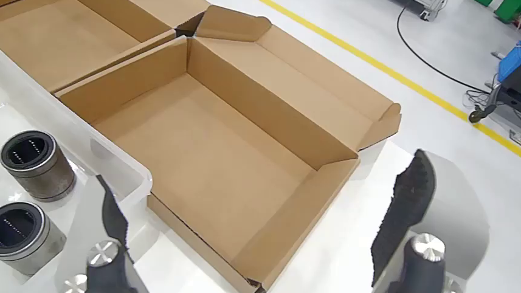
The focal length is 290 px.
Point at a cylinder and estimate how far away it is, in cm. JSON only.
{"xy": [30, 156], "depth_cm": 30.9}
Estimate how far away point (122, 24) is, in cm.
51.6
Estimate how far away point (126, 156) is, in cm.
28.0
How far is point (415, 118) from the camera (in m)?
1.649
